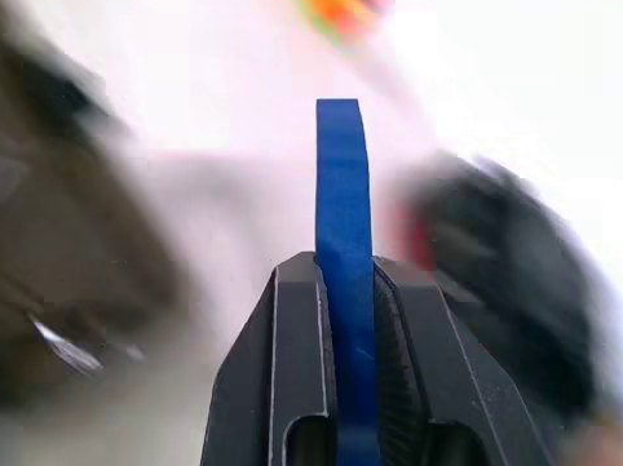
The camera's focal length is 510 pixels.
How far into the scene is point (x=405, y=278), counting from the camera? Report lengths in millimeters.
Looks like 87 millimeters.
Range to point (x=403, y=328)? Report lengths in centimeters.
Approximately 7.2 centimeters.
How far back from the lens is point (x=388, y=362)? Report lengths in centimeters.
7.1 centimeters from the camera.
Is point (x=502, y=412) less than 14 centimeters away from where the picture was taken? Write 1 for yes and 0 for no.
1
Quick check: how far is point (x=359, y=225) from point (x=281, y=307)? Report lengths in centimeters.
Best guess: 2.7 centimeters.
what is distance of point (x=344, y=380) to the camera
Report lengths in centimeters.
Approximately 7.8 centimeters.
